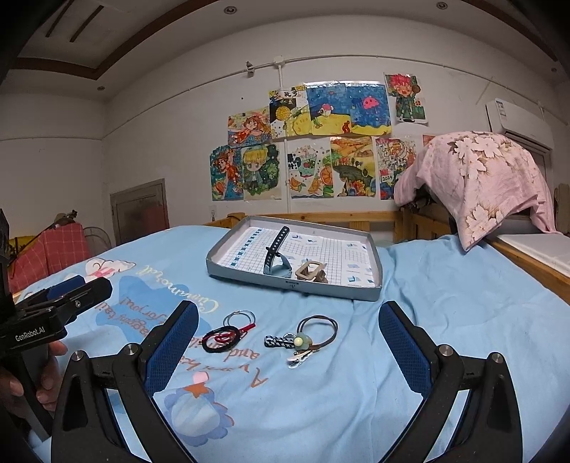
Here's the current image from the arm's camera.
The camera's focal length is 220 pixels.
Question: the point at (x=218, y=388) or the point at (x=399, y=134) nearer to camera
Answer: the point at (x=218, y=388)

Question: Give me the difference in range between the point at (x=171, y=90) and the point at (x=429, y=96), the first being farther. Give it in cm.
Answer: 39.3 cm

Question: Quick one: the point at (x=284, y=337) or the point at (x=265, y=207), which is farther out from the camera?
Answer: the point at (x=265, y=207)

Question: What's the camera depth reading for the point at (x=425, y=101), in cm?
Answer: 96.8 cm

